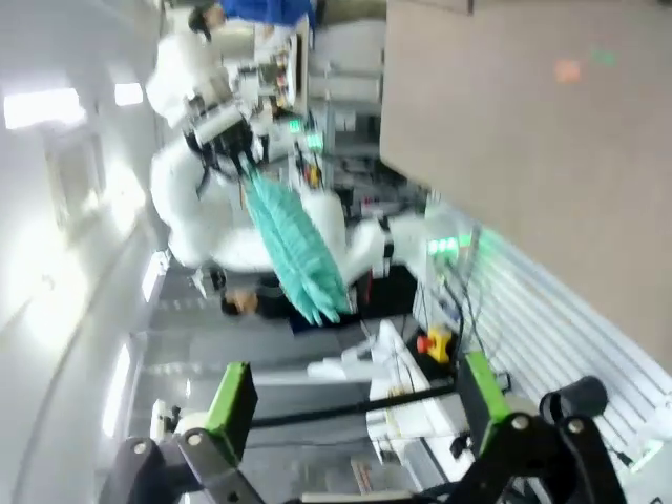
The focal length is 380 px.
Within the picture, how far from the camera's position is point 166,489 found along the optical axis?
0.292 feet

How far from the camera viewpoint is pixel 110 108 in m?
3.098

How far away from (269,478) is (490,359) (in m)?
2.458

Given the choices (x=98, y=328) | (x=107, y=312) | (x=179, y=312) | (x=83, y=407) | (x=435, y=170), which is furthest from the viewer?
(x=179, y=312)

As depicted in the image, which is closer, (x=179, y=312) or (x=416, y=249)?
(x=416, y=249)

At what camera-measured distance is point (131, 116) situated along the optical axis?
147.80 inches

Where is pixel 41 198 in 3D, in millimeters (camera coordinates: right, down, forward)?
(-1916, -395, 1891)

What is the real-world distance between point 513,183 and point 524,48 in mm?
206

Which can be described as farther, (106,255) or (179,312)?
(179,312)

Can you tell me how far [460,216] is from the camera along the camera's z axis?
0.903 metres

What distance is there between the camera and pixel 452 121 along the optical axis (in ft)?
2.165

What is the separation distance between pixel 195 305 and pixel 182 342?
1.803 feet

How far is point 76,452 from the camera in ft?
6.043

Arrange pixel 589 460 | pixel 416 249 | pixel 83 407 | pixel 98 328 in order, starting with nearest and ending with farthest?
pixel 589 460
pixel 416 249
pixel 83 407
pixel 98 328

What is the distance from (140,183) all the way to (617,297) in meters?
4.776

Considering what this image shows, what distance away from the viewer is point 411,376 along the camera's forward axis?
1.003 metres

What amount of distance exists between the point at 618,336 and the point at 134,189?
14.723ft

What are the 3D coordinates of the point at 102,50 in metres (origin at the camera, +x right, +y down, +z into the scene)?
(-2.203, -1.965, 2.665)

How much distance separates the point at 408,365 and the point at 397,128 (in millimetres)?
640

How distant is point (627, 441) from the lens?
0.421 m

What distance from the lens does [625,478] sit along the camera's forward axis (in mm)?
382

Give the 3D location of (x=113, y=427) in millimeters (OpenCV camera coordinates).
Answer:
(-1820, 1373, 2490)

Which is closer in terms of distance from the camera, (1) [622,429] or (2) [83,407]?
(1) [622,429]
